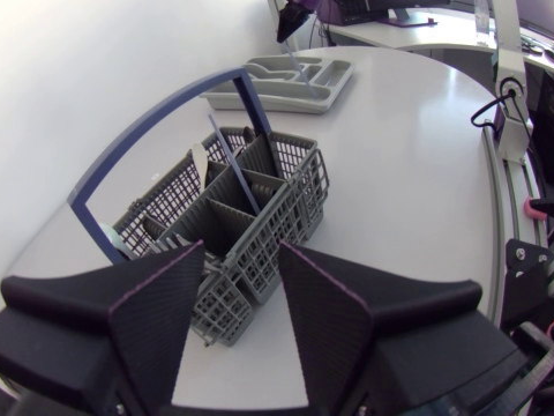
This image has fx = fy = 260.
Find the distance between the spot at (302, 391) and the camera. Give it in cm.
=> about 21.3 centimeters
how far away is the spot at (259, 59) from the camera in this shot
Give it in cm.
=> about 76.6 centimeters
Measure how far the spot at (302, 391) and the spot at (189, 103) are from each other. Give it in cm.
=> about 81.3 centimeters
